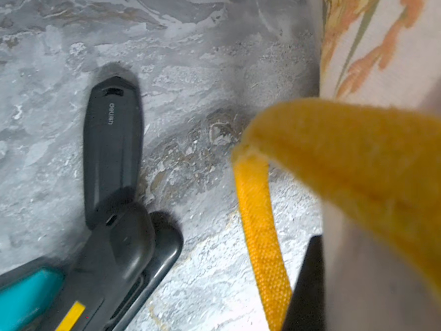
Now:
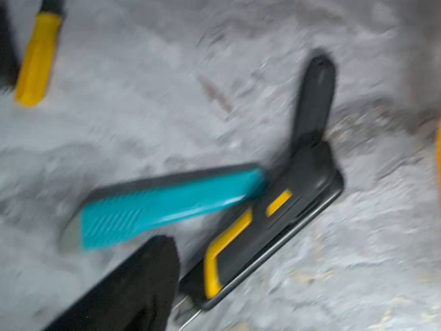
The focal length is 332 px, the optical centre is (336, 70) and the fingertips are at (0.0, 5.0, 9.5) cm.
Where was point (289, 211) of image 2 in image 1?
[91, 324]
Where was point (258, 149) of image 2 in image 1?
[42, 237]
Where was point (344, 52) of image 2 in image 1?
[150, 61]
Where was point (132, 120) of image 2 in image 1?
out of view
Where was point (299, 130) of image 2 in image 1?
[93, 198]
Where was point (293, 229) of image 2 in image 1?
[115, 327]
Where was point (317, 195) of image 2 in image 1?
[135, 280]
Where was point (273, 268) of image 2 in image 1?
out of view
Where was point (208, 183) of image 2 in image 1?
out of view
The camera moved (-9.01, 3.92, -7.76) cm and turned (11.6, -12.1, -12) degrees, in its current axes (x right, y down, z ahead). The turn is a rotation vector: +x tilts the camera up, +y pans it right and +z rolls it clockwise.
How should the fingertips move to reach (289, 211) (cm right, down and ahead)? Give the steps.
In image 1: (91, 324)
Lens distortion: small
Corrected for the turn = (91, 324) rotated by (-11.6, 12.1, 12) degrees = (104, 344)
Parallax in x = 104 - 289 = -185 px
Pixels from centre = 104 - 336 = -232 px
Depth = (focal length × move right - pixels from centre × move ahead) / parallax = (332 × (-9.01) - (-232) × (-7.76)) / (-185) = (-2991.32 - 1800.32) / (-185) = -4791.64 / (-185) = 25.9 cm
Right of the camera ≈ -3.6 cm
Down from the camera ≈ 10.3 cm
From the fingertips = (right, down, depth) - fingertips = (-3.6, 10.3, 25.9) - (0.0, 5.0, 9.5) = (-3.6, 5.3, 16.4) cm
Would the fingertips close on that exact spot? no
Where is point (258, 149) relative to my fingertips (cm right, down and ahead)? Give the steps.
In image 1: (42, 237)
Lens distortion: small
Corrected for the turn = (42, 237) rotated by (-11.6, 12.1, 12) degrees = (96, 237)
Parallax in x = 96 - 258 = -162 px
Pixels from centre = 96 - 336 = -240 px
Depth = (focal length × move right - pixels from centre × move ahead) / parallax = (332 × (-9.01) - (-240) × (-7.76)) / (-162) = (-2991.32 - 1862.4) / (-162) = -4853.72 / (-162) = 30.0 cm
Right of the camera ≈ -7.0 cm
Down from the camera ≈ 6.6 cm
From the fingertips = (right, down, depth) - fingertips = (-7.0, 6.6, 30.0) - (0.0, 5.0, 9.5) = (-7.0, 1.6, 20.5) cm
Would the fingertips close on that exact spot? no
